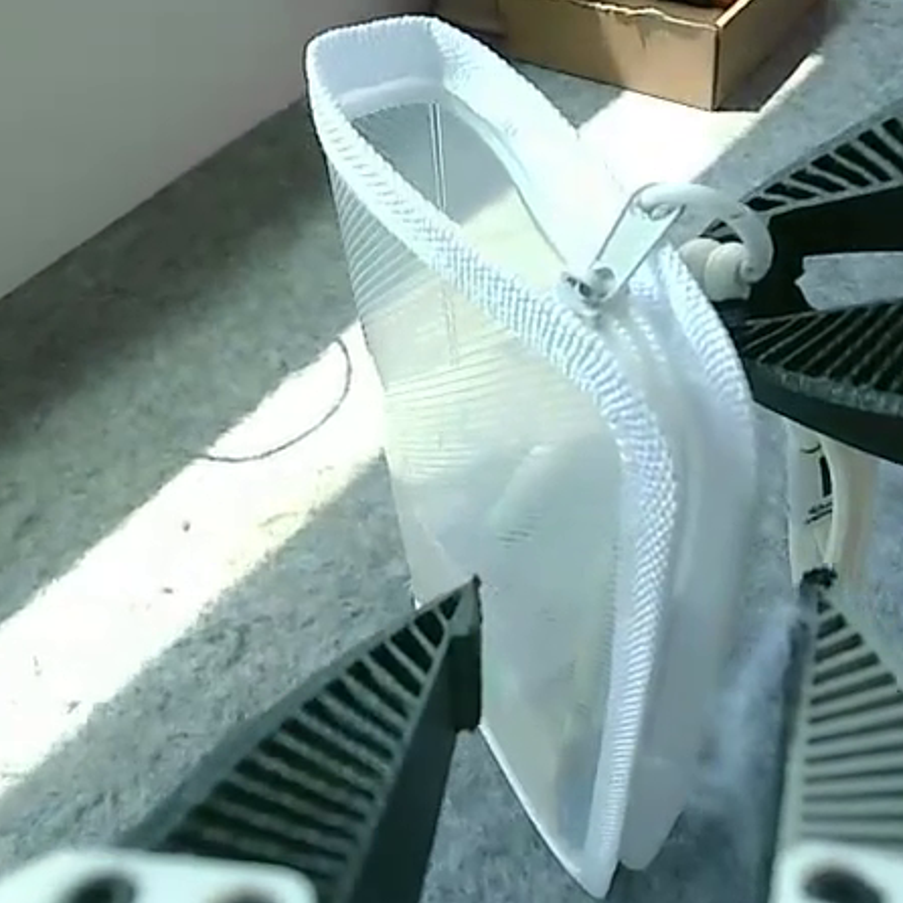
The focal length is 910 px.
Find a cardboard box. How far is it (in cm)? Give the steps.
Location: (604, 31)
Opposite edges: (503, 44), (780, 44)
Size in the image = 780 - 503 = 277 px
Physical size ≈ 16.3 cm
Depth = focal length * physical size / size in the image = 910 * 16.3 / 277 = 53.5 cm
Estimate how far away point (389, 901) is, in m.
0.094
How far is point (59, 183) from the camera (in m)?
0.498
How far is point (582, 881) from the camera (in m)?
0.271
